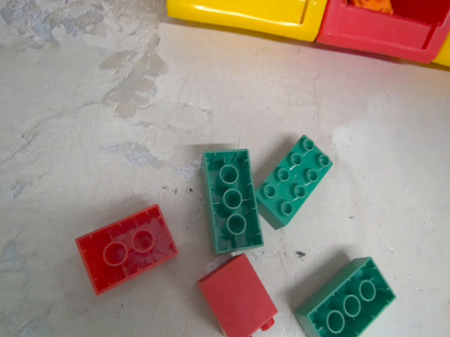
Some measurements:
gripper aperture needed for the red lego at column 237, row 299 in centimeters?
Width-wise, the red lego at column 237, row 299 comes in at 3.2 cm.
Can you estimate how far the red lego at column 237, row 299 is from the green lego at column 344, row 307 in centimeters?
The distance from the green lego at column 344, row 307 to the red lego at column 237, row 299 is 7.6 cm.
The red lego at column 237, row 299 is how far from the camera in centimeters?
Relative to the camera, the red lego at column 237, row 299 sits at a depth of 16.1 cm.
